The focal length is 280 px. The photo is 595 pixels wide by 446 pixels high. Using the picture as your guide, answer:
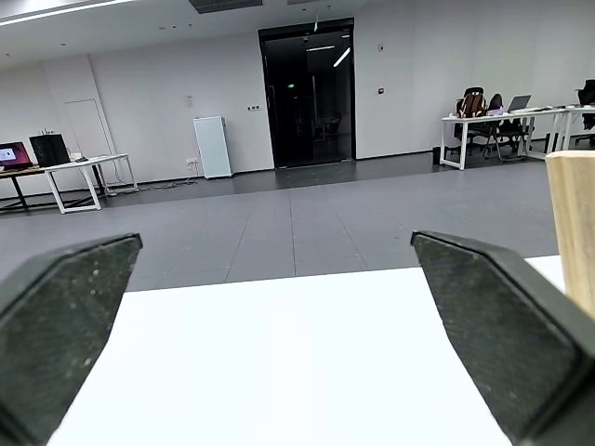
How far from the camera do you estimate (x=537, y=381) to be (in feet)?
0.168

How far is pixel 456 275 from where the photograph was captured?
75 millimetres

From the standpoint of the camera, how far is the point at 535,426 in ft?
0.170

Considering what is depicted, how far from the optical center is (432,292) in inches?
3.49

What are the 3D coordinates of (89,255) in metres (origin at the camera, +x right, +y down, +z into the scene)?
(-0.053, 0.005, 0.073)

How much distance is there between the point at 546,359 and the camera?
0.162 feet

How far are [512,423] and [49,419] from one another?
9.7 cm

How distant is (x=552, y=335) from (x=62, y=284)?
9.8 centimetres

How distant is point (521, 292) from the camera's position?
5.6cm

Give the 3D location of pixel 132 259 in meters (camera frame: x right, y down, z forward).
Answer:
(-0.054, 0.008, 0.093)

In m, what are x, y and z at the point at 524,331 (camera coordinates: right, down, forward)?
(0.044, 0.019, 0.054)

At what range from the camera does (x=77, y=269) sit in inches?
2.70

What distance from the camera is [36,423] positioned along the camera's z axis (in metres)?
0.055

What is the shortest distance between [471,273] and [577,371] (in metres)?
0.028

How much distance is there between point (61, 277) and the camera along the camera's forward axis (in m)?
0.063

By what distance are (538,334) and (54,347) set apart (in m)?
0.097
